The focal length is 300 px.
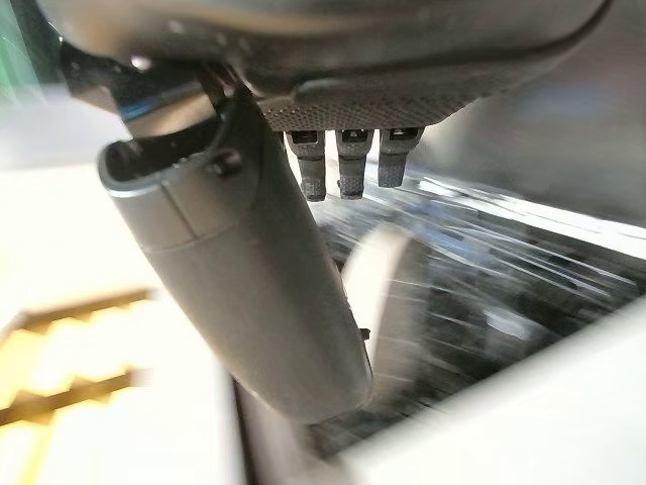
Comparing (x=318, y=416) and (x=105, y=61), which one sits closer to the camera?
(x=105, y=61)

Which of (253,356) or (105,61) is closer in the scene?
(105,61)

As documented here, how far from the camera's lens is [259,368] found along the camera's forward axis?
0.070 meters

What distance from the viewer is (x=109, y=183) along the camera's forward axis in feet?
0.158

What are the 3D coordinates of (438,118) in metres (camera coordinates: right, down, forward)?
(0.029, -0.033, 0.075)

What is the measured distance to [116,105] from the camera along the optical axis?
4.8cm

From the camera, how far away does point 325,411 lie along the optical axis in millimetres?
86

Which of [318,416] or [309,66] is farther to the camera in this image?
[318,416]

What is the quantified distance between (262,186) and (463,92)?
4.3cm

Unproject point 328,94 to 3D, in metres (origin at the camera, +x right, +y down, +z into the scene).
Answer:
(0.002, -0.030, 0.058)

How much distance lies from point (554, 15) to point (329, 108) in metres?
0.040

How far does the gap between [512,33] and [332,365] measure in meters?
0.074

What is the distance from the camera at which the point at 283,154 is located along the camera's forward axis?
62mm

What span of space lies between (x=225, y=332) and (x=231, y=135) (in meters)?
0.038

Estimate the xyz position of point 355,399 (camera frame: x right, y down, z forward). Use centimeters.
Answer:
(1.1, 4.4, 9.0)

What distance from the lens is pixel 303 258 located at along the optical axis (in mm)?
63

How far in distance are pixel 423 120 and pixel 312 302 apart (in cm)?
5.3

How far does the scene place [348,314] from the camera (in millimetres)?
82

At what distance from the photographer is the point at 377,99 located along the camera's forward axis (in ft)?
0.203

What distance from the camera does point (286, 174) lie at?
60 millimetres

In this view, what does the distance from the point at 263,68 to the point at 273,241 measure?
2.9cm
